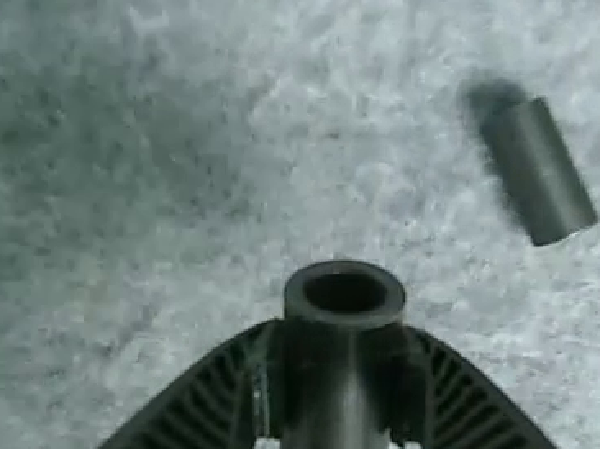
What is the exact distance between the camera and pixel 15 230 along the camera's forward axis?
207 mm

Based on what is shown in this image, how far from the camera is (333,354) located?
0.362 ft

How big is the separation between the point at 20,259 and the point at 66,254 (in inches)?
0.49

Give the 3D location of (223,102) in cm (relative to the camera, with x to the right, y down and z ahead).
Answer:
(-2.0, -3.2, 19.7)

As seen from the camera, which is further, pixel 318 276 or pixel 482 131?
pixel 482 131

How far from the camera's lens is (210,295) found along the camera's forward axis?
19.8cm

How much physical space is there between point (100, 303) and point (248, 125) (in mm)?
61

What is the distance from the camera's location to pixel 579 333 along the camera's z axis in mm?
183

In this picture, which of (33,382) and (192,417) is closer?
(192,417)

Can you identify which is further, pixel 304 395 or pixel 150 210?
pixel 150 210

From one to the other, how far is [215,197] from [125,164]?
0.03m

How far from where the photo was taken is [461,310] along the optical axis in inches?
7.39

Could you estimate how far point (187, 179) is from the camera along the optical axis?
0.20m

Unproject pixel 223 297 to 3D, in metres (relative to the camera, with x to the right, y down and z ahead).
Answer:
(-0.020, 0.019, 0.197)

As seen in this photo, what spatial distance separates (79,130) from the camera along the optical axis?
0.668 feet

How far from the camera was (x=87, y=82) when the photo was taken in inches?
8.00

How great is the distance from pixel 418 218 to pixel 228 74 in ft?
0.21
